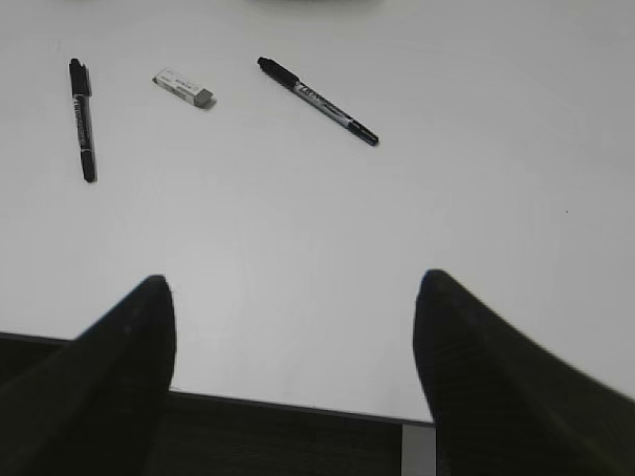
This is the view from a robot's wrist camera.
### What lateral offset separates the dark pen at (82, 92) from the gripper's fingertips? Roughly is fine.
left 7 inches

